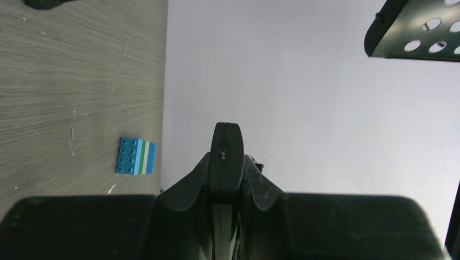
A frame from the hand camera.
For alignment with the blue studded brick at (x=136, y=150), what lateral step should the arm take, in cm?
left 16 cm
How much does the wrist need to advance for the fingertips to be even with the blue studded brick at (x=136, y=150), in cm?
~16 cm
